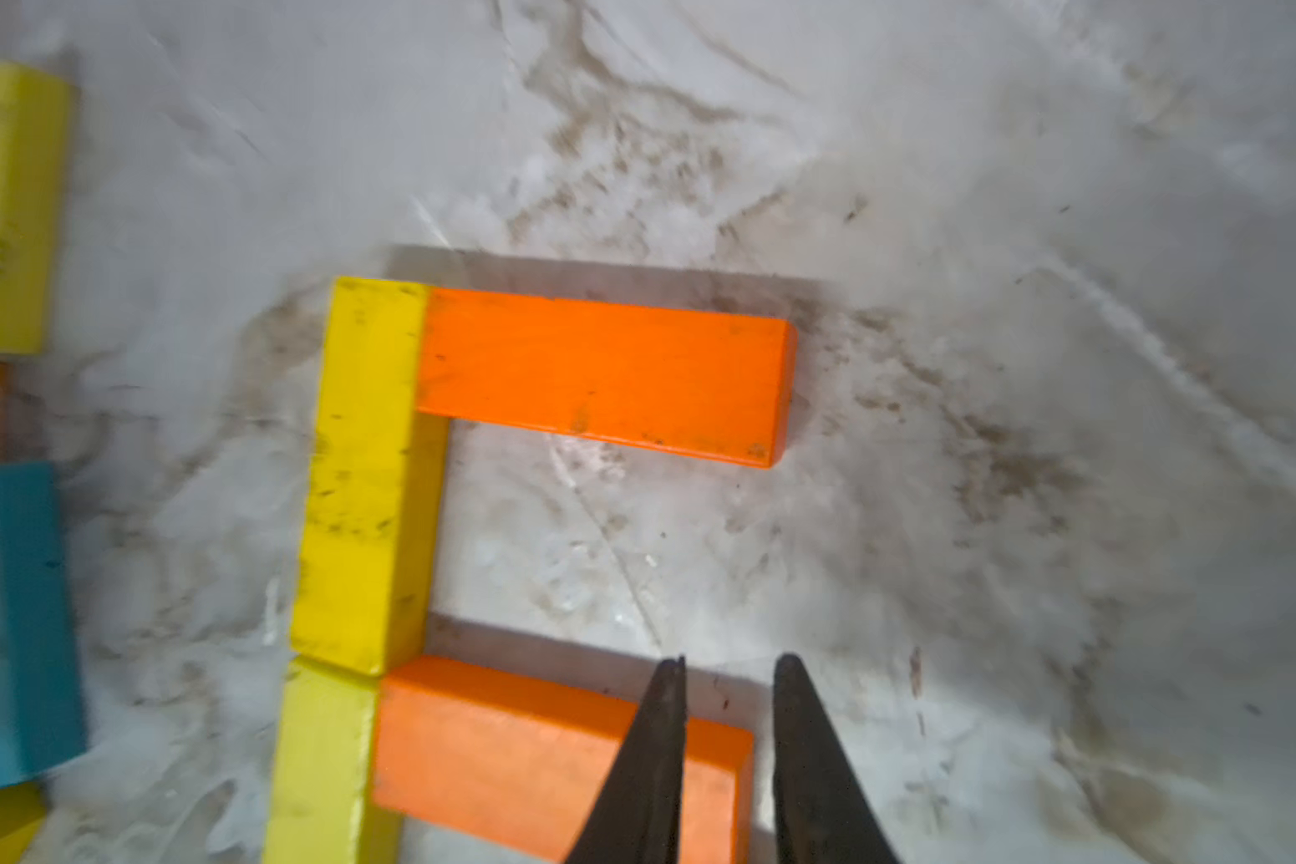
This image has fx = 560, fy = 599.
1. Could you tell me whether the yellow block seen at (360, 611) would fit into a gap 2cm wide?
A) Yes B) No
B) No
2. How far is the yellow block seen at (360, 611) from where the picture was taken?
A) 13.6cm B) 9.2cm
A) 13.6cm
